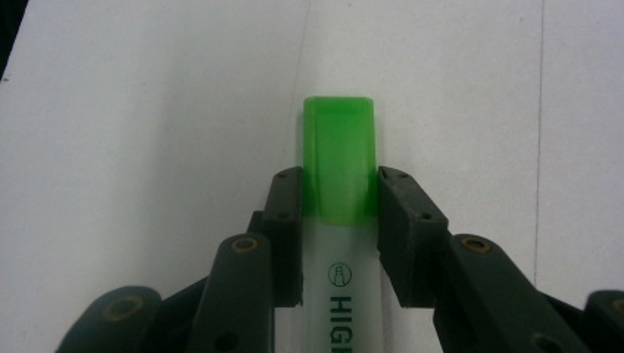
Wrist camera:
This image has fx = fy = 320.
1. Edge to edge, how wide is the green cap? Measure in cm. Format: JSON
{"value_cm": 1.9}
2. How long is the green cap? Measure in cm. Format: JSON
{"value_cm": 3.5}
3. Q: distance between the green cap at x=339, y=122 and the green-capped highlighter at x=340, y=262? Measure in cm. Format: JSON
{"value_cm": 3.7}
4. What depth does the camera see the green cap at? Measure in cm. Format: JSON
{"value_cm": 8.8}
